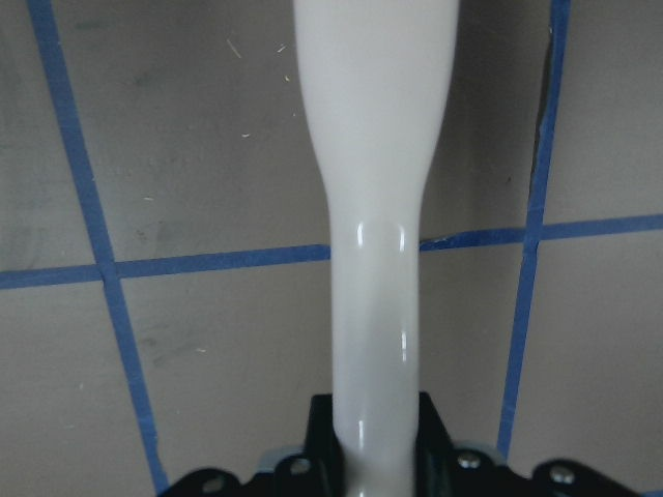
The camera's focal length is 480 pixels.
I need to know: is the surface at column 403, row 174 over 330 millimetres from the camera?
nope
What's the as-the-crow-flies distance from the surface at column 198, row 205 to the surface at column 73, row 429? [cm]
Straight line: 17.0 centimetres.
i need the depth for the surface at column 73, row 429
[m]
Depth: 0.297 metres.
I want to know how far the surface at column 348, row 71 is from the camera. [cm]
The depth is 12.5 centimetres.
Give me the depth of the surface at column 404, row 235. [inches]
The surface at column 404, row 235 sits about 5.3 inches away.
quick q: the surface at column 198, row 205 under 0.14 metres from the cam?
nope
